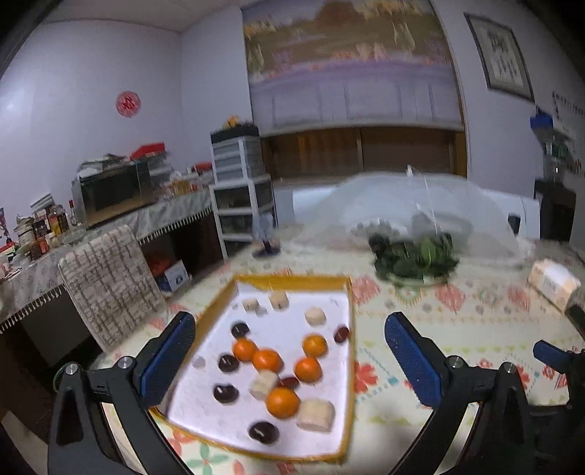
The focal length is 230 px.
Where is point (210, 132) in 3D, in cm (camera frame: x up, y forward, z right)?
(100.7, 169.9, -70.3)

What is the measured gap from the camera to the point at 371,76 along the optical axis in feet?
3.529

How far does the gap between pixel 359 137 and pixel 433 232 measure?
1.206 meters

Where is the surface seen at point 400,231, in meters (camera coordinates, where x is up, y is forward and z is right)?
(0.046, 0.592, 0.316)

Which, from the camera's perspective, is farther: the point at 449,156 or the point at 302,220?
the point at 449,156

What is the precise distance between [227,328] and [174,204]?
1.217 m

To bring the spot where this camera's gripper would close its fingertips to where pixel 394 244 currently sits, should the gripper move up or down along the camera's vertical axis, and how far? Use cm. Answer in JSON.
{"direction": "up", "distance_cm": 4.0}

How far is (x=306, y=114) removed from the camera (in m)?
1.357

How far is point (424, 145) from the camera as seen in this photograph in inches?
48.30

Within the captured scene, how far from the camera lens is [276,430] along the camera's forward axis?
17.1cm

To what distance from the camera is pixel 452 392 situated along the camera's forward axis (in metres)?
0.048

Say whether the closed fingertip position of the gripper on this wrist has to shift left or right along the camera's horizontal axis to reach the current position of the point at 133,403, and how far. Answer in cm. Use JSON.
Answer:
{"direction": "left", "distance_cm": 4.8}

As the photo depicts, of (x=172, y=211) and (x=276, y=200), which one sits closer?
(x=172, y=211)

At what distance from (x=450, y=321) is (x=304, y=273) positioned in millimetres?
321

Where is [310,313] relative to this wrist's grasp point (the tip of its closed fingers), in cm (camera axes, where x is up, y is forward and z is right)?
(-6.8, 20.9, 3.1)

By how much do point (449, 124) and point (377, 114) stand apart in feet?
1.618

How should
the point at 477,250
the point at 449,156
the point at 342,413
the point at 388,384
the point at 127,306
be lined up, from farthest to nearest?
the point at 449,156 > the point at 127,306 > the point at 477,250 > the point at 388,384 > the point at 342,413

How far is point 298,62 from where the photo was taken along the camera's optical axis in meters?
1.198

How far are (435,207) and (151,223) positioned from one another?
4.509 feet

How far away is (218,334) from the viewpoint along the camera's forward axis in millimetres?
332

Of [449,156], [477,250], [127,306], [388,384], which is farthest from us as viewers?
[449,156]

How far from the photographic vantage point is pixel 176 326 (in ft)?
0.292

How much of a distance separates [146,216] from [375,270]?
4.019 ft

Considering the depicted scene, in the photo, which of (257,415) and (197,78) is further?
(197,78)

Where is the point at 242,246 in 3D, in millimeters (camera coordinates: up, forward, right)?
(8, 1671, -361)

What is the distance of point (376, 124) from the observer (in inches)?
47.61

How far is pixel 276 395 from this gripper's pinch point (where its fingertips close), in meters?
0.132
